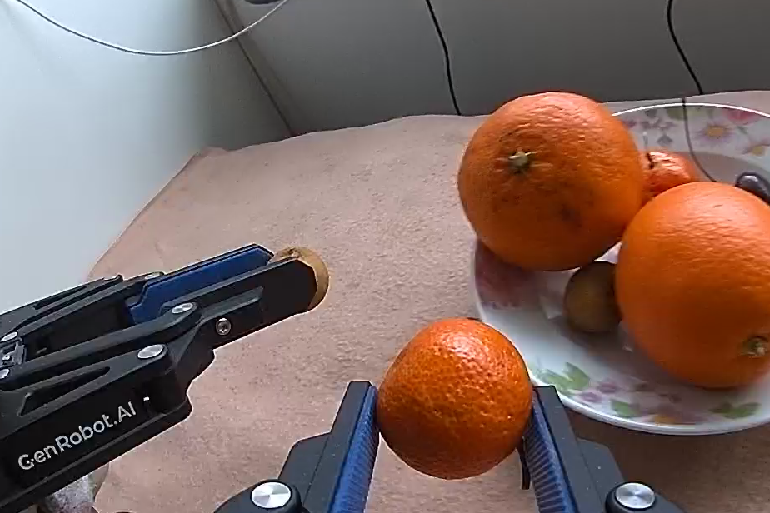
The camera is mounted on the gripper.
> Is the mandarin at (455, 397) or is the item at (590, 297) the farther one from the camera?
The item at (590, 297).
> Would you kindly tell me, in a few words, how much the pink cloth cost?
Can't tell from the photo.
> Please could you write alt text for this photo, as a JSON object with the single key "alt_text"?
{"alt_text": "A robotic gripper holds a small orange citrus fruit above a pink cloth, beside a floral plate of fruit and a second gripper."}
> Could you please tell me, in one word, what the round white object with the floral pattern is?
Plate
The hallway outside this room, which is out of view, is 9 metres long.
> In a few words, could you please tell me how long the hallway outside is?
9 metres
